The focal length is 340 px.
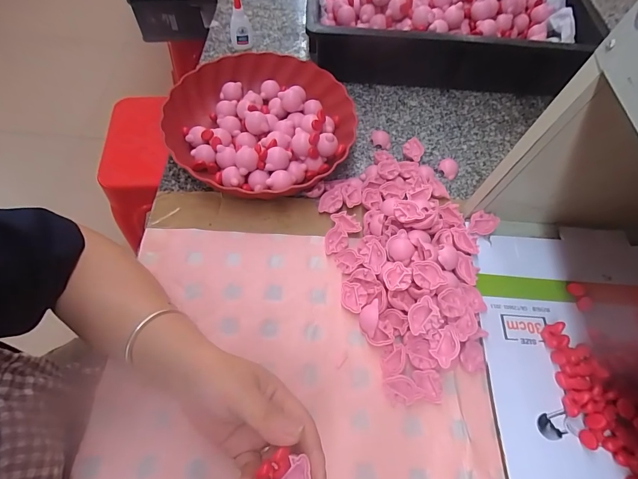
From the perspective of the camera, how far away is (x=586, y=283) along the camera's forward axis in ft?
1.273

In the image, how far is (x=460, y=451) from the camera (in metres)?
0.312

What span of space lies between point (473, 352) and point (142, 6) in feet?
3.330

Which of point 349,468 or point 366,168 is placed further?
point 366,168

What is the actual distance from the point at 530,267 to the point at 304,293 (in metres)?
0.259

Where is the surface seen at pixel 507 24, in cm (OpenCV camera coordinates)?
(29.2, -33.3, 52.8)

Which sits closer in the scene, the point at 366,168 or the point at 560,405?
the point at 560,405

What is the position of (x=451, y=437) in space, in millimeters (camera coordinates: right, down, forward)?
(123, 184, 317)

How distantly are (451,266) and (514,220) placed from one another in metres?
0.128

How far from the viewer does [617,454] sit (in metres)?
0.307

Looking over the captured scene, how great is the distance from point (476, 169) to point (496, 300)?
200mm

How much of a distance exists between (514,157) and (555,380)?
0.735 feet

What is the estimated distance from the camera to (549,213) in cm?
40.4

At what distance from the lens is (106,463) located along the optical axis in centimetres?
29.3

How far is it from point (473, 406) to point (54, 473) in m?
0.355

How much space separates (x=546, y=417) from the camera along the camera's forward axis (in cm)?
32.2

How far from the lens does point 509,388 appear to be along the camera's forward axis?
331mm

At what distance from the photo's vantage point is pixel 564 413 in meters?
0.323

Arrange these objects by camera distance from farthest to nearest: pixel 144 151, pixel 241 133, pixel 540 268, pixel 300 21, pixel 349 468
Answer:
pixel 144 151, pixel 300 21, pixel 241 133, pixel 540 268, pixel 349 468

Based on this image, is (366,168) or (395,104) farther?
(395,104)

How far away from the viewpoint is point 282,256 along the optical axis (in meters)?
0.392

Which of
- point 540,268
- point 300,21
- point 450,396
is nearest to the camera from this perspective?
point 450,396

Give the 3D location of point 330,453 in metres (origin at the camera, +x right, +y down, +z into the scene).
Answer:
(0.010, 0.191, 0.305)
